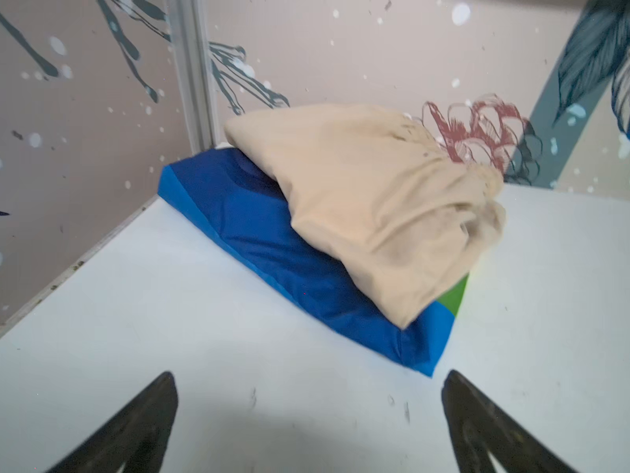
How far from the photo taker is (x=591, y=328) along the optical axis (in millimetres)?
239

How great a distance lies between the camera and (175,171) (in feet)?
0.930

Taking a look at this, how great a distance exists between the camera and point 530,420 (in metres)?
0.179

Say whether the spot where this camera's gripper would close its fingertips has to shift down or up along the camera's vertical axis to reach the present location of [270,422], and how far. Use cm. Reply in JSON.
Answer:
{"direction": "down", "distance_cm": 5.7}

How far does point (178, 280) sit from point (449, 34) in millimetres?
470

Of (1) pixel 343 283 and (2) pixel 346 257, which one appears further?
(1) pixel 343 283

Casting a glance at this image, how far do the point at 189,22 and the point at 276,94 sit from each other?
0.157m

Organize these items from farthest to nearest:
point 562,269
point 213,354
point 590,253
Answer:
point 590,253 > point 562,269 > point 213,354

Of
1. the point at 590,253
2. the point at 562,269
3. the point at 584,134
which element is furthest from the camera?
the point at 584,134

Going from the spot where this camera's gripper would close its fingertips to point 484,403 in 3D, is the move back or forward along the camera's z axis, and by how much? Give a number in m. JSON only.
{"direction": "back", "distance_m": 0.017}

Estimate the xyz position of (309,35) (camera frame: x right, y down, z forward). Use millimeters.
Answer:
(-9, -291, 405)

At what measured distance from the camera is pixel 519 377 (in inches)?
7.87

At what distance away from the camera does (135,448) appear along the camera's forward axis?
7.3 centimetres

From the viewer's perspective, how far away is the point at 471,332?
8.84 inches

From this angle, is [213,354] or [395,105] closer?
[213,354]

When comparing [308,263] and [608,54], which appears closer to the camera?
[308,263]

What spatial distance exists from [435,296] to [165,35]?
0.479 metres

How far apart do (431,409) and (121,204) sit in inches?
16.08

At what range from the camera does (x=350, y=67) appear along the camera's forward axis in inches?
16.67

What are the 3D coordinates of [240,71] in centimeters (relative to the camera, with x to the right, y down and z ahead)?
(-12.8, -26.2, 44.4)

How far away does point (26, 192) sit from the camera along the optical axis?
24.1 centimetres

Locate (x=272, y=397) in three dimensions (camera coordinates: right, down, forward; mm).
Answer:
(-28, 97, 173)

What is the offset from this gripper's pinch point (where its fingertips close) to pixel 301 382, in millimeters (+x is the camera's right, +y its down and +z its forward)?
(-6, 43, 87)

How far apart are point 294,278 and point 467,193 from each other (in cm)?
18.8

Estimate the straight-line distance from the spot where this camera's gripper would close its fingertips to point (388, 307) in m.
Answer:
0.101

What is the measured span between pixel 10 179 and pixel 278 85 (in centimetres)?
36.2

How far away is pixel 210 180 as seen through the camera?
0.268m
